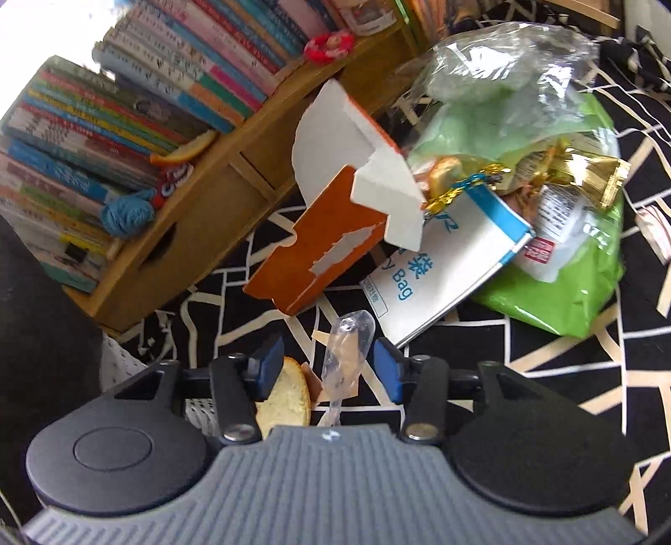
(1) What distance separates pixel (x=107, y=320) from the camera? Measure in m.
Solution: Approx. 0.279 meters
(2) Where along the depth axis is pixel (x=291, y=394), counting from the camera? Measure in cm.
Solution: Approx. 20.7 centimeters
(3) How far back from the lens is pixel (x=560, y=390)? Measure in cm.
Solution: Approx. 13.7 centimeters
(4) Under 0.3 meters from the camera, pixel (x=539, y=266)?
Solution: Yep
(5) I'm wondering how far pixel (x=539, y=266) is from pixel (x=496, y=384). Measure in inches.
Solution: Approx. 5.3 inches
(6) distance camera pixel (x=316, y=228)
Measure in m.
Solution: Approx. 0.186 meters
